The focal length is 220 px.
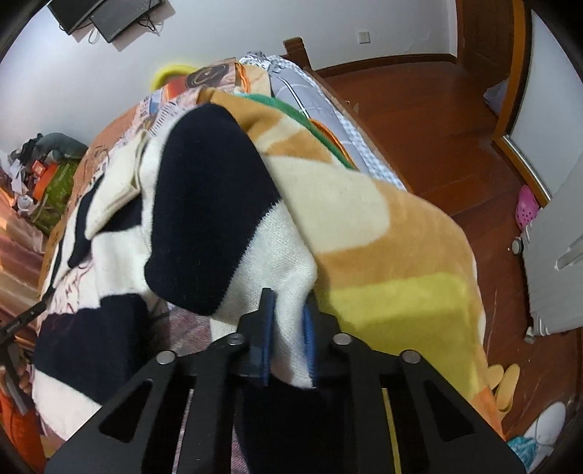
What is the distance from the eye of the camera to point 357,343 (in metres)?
0.07

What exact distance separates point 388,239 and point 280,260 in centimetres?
6.8

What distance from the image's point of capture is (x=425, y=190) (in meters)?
0.71

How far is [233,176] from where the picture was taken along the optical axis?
12.3 centimetres

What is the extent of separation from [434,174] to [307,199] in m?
0.85

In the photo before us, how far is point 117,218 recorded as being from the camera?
0.19 meters

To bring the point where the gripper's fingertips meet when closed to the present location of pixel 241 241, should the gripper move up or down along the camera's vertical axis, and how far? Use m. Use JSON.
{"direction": "up", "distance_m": 0.037}

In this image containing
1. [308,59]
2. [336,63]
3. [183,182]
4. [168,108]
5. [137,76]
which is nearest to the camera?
[183,182]

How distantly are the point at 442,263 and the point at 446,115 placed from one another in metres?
1.21

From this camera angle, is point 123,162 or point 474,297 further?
point 123,162

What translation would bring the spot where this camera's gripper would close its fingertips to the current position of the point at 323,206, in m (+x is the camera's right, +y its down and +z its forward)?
(0.022, -0.058, 0.007)

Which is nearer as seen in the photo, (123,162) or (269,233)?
(269,233)

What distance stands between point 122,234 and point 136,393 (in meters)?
0.18

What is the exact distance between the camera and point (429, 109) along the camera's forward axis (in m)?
0.86

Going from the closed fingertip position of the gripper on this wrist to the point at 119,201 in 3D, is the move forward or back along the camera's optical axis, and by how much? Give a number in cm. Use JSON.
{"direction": "forward", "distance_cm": 4.8}

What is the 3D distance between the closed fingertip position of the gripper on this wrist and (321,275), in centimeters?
2.7

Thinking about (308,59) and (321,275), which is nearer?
(321,275)

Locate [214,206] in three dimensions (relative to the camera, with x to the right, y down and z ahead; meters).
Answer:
(-0.039, -0.020, 0.120)

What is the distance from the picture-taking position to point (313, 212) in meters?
0.14

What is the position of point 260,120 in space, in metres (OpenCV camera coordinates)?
(-0.024, -0.119, 0.198)

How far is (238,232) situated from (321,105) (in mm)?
303

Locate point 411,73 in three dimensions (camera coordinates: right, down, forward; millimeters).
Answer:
(874, -1164, 1034)

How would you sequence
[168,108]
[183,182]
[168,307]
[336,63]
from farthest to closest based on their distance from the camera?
[336,63]
[168,108]
[168,307]
[183,182]

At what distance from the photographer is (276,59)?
0.53m

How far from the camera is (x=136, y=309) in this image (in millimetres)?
139

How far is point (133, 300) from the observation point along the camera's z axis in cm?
14.2

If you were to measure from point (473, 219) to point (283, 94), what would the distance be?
747 millimetres
